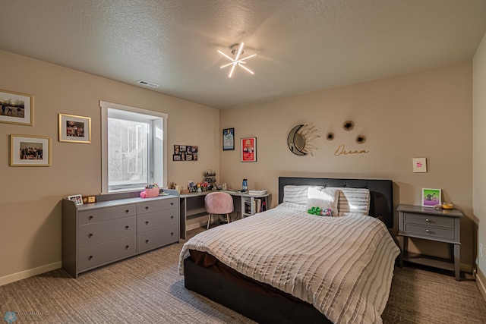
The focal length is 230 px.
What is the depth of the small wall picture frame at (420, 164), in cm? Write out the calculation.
Edges: (419, 157), (419, 172)
True size ≈ 20.5 cm
Size in pixels = 172 − 157 = 15 px
Depth = focal length × true size / size in pixels = 230 × 20.5 / 15 = 314.3 cm
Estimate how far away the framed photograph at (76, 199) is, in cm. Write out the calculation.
Edges: (67, 199), (82, 199)
True size ≈ 19.5 cm
Size in pixels = 82 − 67 = 15 px
Depth = focal length × true size / size in pixels = 230 × 19.5 / 15 = 299.0 cm
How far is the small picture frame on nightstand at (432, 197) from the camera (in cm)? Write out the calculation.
Edges: (421, 197), (441, 197)
True size ≈ 25.7 cm
Size in pixels = 441 − 421 = 20 px
Depth = focal length × true size / size in pixels = 230 × 25.7 / 20 = 295.6 cm
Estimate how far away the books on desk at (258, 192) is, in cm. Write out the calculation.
Edges: (248, 192), (266, 192)
True size ≈ 35.1 cm
Size in pixels = 266 − 248 = 18 px
Depth = focal length × true size / size in pixels = 230 × 35.1 / 18 = 448.5 cm
